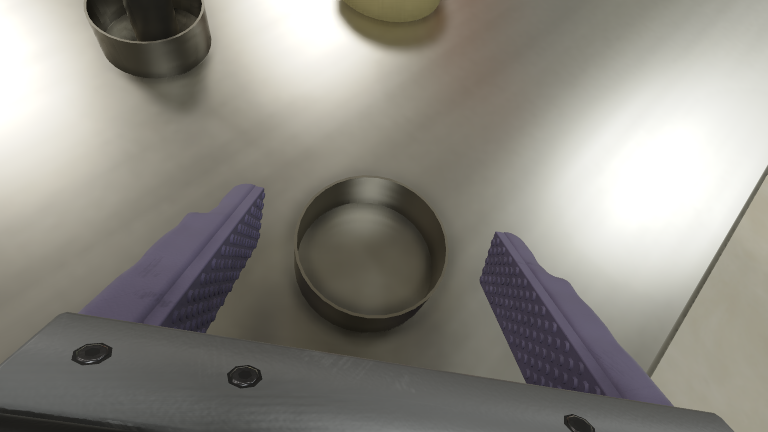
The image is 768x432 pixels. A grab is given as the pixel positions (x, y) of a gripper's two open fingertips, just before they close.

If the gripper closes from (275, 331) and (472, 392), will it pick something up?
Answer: No

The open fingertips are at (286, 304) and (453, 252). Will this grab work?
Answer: Yes

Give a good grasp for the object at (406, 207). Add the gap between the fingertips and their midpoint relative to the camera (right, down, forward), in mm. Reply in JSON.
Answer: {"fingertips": [[280, 226], [455, 289]], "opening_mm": 90, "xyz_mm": [-8, 20, 223]}

